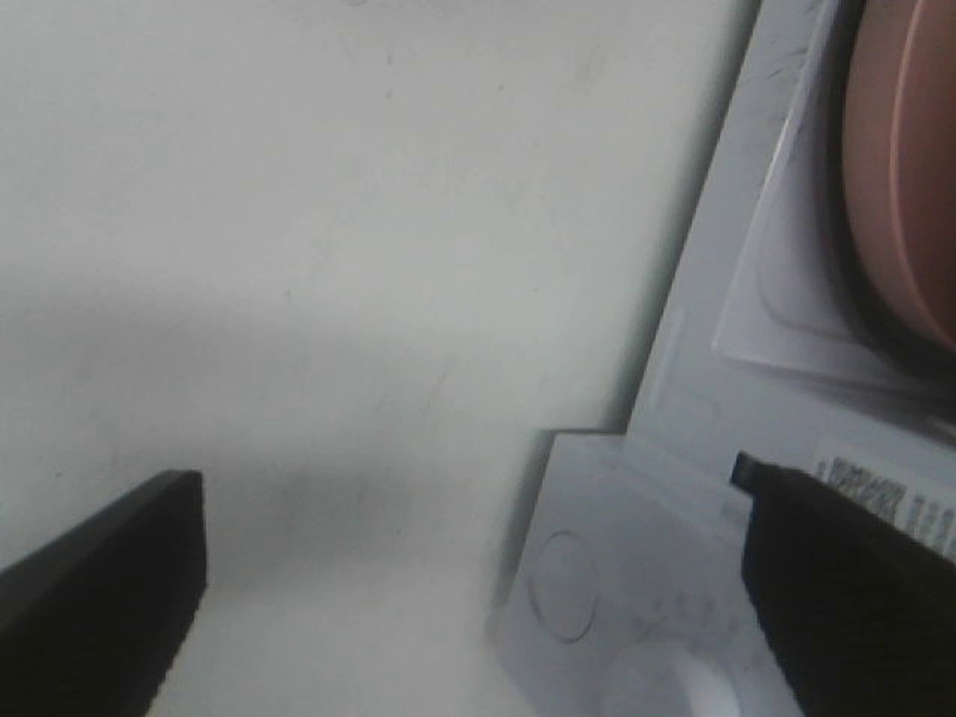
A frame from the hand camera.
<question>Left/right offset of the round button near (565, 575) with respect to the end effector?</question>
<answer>1.3 in to the right</answer>
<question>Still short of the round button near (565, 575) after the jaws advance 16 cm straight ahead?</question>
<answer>no</answer>
